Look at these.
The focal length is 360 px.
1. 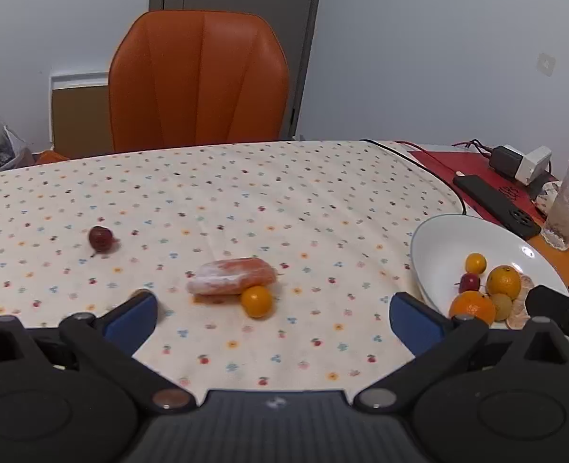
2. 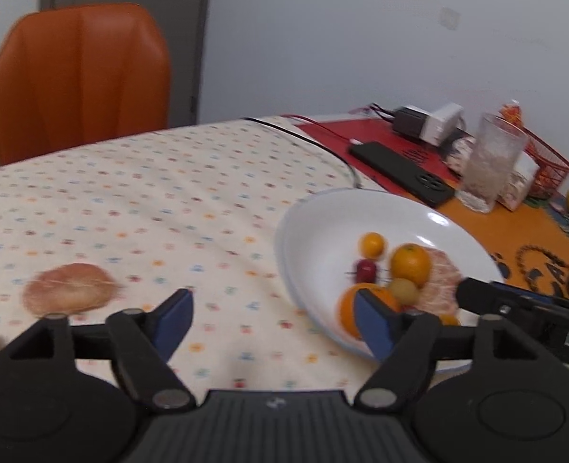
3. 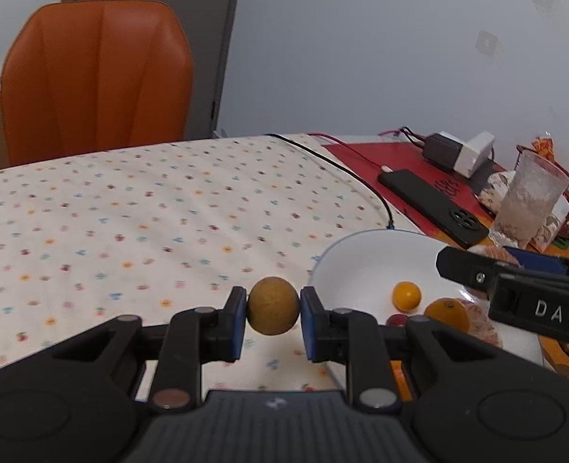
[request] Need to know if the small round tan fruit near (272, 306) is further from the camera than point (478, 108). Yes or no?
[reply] no
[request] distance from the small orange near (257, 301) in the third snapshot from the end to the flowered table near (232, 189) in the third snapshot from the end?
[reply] Close to 18.2 cm.
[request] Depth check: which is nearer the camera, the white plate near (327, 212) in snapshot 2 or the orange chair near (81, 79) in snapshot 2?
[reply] The white plate, I think.
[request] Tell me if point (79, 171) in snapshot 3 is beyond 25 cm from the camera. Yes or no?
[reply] yes
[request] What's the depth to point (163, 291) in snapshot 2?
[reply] It's roughly 25.9 cm from the lens.
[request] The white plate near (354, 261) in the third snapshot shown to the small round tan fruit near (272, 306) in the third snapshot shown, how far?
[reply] My estimate is 15.7 cm.
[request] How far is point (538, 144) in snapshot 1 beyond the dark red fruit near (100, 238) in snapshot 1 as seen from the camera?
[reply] My estimate is 45.8 cm.
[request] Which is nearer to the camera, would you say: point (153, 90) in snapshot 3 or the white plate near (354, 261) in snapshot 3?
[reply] The white plate near (354, 261) in snapshot 3 is closest.
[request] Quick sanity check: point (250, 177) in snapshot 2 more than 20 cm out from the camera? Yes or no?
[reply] yes
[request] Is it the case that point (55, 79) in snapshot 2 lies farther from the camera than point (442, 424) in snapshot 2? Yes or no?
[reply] yes
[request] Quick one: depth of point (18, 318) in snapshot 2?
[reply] About 20.4 cm.
